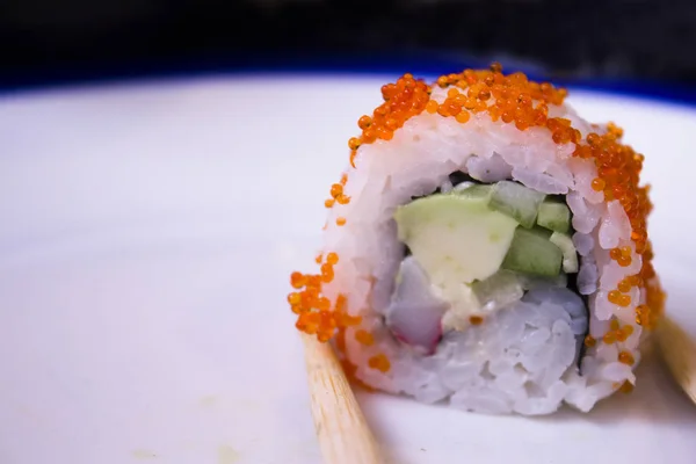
### I'm wondering whether the sushi roll @ (486, 248) is less wide than 0.022 meters. (Y/N)
N

### What's the z-distance of the sushi roll @ (486, 248) from the camera?
0.15 meters

